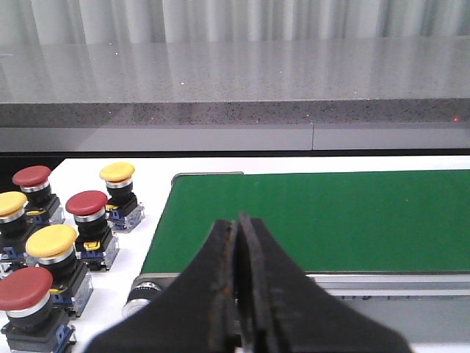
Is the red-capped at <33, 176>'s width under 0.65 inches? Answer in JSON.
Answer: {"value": false}
